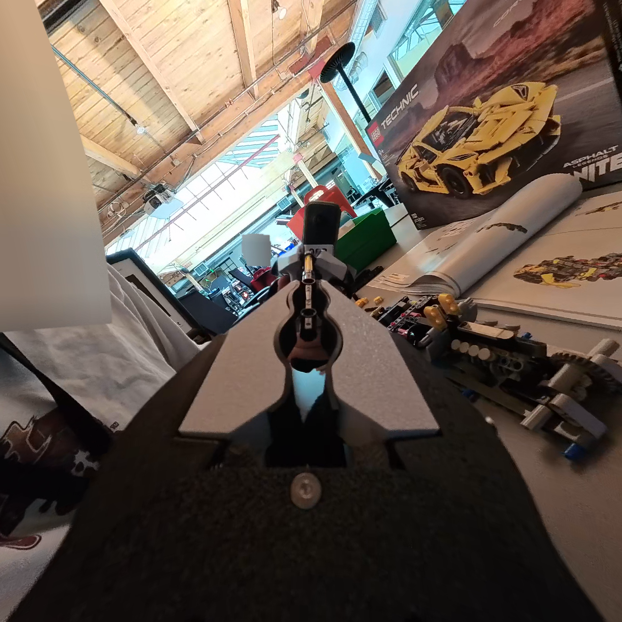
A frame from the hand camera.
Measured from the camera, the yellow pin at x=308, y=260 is 175 mm away.
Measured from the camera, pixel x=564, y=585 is 42 mm away.
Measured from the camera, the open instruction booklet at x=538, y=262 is 262 mm away.
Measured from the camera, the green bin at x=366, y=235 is 655 mm away.
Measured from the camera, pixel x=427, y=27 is 4260 mm away.
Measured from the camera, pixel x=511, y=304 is 239 mm away.
